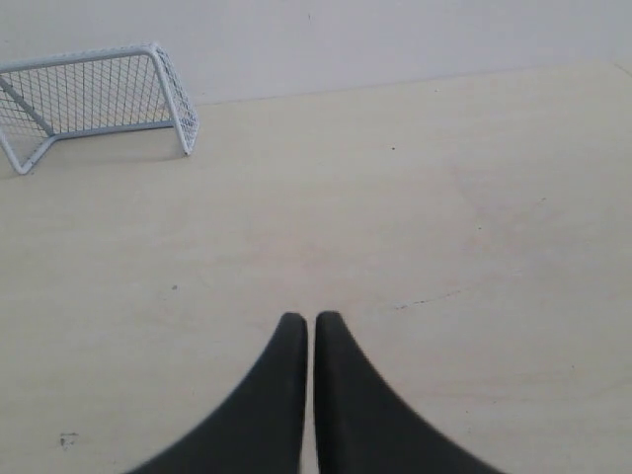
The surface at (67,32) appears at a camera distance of 0.61 m.
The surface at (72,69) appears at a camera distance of 0.61 m.
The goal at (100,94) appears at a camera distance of 0.64 m.
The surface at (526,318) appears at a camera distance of 0.33 m.
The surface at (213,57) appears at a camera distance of 0.64 m.
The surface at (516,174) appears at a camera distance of 0.46 m.
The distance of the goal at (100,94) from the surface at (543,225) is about 0.55 m.
